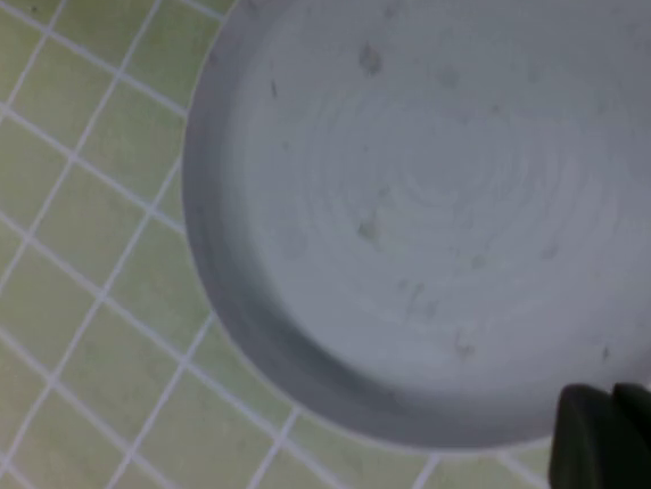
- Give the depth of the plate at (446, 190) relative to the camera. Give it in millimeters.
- 240 millimeters
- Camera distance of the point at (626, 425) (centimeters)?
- 9.9 centimeters
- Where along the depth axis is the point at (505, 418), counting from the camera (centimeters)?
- 22.0 centimeters
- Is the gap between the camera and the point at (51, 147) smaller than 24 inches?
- yes
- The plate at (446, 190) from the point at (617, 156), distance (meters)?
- 0.055 meters
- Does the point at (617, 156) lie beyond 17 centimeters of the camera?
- yes
